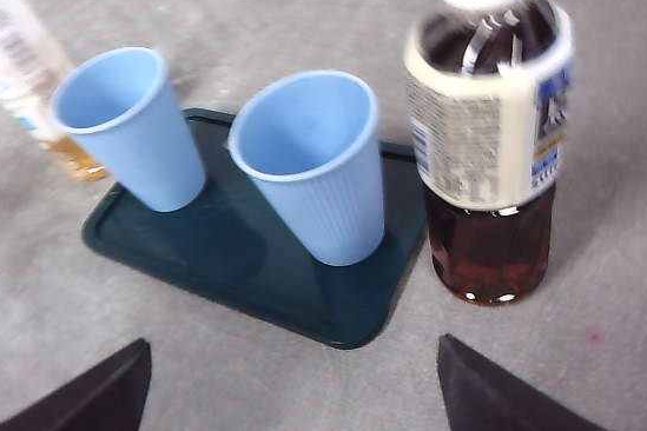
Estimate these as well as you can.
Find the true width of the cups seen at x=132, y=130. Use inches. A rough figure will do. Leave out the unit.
3
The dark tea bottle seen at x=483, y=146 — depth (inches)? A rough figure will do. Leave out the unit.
8
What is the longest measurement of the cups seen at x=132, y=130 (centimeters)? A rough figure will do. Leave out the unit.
12
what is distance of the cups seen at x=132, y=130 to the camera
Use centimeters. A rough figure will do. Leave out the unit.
34
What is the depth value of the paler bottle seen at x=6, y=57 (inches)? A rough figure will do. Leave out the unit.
15
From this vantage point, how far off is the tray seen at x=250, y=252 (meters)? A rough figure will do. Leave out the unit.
0.38
